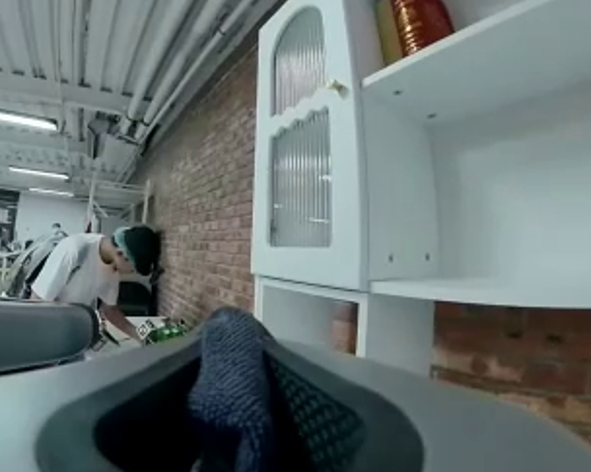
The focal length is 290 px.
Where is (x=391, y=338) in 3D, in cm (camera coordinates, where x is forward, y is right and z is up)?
(47.4, 15.7, -16.7)

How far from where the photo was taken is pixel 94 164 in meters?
3.074

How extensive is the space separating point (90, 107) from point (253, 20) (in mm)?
2113

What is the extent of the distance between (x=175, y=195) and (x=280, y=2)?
1580 mm

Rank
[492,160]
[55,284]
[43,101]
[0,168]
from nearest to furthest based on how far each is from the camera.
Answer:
1. [492,160]
2. [55,284]
3. [43,101]
4. [0,168]

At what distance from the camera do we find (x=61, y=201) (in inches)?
127.79

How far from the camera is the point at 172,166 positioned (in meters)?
2.332

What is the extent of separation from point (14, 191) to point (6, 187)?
24.6 cm

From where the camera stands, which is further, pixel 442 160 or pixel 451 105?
pixel 442 160

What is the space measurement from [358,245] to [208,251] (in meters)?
1.299

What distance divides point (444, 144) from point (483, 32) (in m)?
0.298

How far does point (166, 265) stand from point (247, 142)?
55.07 inches

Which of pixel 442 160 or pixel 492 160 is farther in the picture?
pixel 442 160

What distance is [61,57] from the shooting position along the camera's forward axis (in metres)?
1.747

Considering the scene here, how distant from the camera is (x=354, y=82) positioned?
440 mm

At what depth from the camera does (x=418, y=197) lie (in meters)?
0.544

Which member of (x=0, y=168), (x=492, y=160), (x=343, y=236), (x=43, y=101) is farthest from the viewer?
(x=0, y=168)

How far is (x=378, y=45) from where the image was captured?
0.503 m

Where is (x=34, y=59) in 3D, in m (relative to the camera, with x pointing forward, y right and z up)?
(1.705, -2.328, 1.563)

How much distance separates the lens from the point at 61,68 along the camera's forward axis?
74.81 inches

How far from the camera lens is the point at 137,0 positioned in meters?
1.394

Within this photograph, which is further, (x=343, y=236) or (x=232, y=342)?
(x=343, y=236)

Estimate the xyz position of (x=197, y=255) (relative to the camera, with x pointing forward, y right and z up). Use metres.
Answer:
(1.730, -0.594, -0.128)
